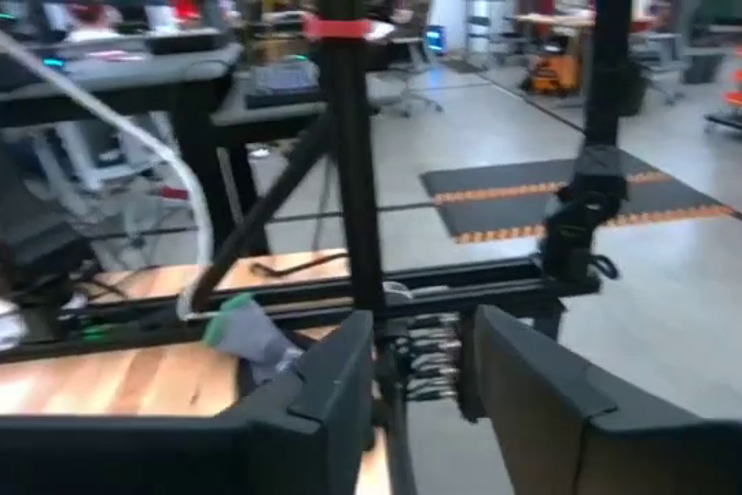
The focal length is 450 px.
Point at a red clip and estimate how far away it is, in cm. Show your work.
Pixel: (349, 29)
Opposite edges: (304, 25), (368, 32)
Size in the image = sqrt((368 - 304)^2 + (32 - 25)^2) = 64 px
Actual size ≈ 5.5 cm
Distance from the camera = focal length * actual size / size in the image = 450 * 5.5 / 64 = 38.7 cm
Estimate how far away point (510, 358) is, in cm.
8.4
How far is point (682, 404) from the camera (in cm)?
127.3
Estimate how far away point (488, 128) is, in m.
3.802
